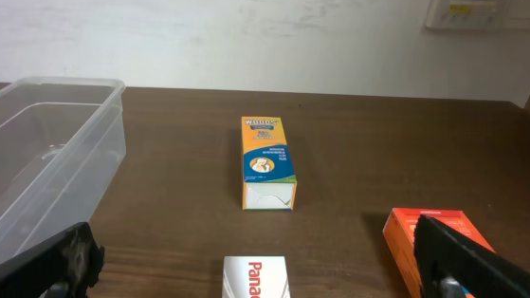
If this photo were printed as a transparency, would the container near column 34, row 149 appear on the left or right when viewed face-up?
left
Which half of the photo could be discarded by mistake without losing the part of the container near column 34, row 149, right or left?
right
